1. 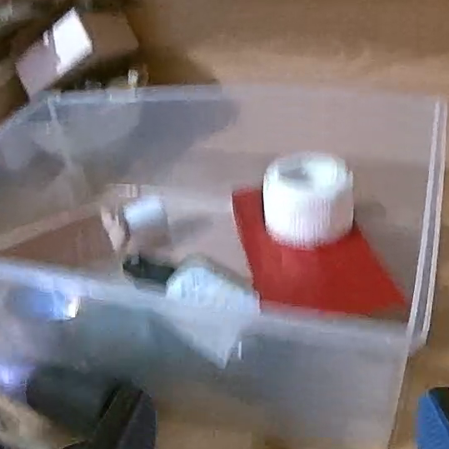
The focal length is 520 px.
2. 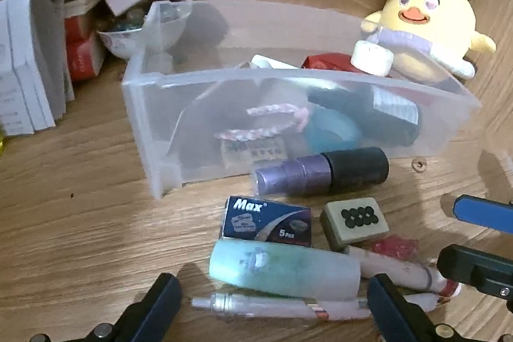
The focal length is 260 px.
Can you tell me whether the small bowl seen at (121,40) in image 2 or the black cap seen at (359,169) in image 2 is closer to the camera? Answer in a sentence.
Checking the small bowl seen at (121,40) in image 2 against the black cap seen at (359,169) in image 2, the one with less depth is the black cap.
